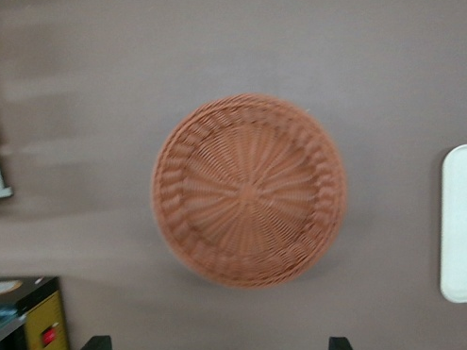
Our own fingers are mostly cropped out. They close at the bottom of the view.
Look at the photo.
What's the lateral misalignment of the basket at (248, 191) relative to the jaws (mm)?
11 mm right
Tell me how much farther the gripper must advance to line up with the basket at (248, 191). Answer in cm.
44.0 cm
